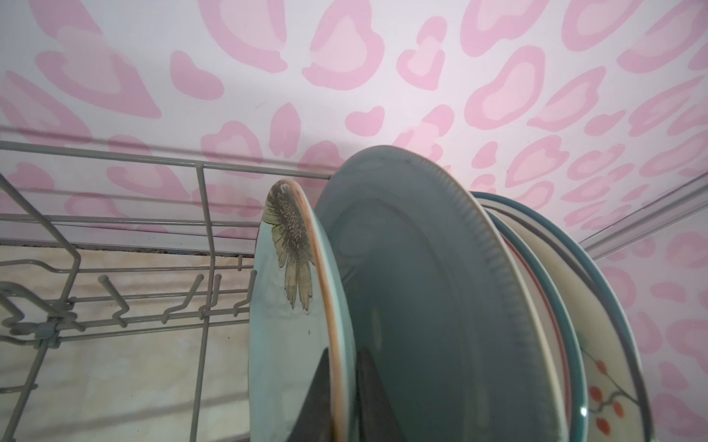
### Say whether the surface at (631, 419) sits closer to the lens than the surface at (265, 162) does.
yes

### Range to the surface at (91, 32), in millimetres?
It's 164 mm away.

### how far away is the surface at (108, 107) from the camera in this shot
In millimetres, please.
About 200 mm from the camera.

